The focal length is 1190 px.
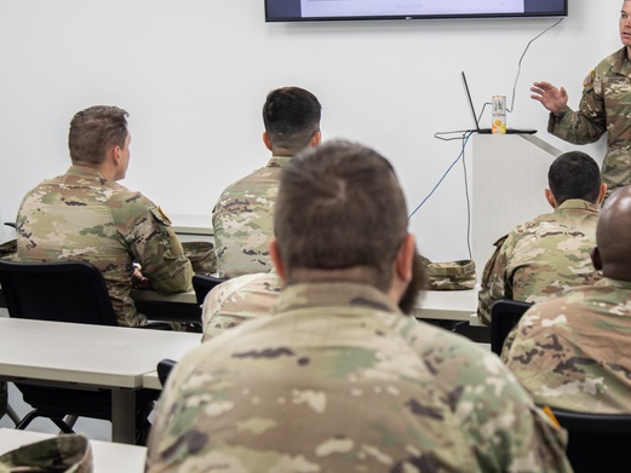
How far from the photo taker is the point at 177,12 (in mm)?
7140

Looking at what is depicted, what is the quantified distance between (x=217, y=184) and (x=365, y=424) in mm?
5898

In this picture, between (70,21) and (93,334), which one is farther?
(70,21)

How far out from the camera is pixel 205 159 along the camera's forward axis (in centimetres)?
714

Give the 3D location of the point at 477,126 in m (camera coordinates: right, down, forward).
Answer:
(0.87, -0.59, 6.35)

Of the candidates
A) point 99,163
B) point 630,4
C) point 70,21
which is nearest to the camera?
point 99,163

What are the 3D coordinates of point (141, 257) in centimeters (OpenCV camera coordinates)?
(-59, 7, 401)

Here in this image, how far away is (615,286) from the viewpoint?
2217mm

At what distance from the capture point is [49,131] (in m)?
7.61

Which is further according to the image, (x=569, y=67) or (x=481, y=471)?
(x=569, y=67)

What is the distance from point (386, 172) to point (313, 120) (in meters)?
2.70

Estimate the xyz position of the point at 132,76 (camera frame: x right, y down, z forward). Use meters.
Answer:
(-1.12, -0.98, 7.32)

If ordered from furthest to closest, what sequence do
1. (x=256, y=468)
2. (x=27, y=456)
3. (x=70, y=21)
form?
(x=70, y=21), (x=27, y=456), (x=256, y=468)

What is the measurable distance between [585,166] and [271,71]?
3.54 meters

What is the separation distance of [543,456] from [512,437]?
8 centimetres

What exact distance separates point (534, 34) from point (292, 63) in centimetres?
144

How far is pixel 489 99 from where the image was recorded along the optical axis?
6353 mm

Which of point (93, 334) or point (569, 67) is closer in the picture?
point (93, 334)

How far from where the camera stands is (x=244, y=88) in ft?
23.0

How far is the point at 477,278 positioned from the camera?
4569 mm

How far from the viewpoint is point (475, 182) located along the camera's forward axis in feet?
18.2

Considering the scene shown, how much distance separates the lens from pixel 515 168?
17.9 ft

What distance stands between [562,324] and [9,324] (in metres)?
1.92
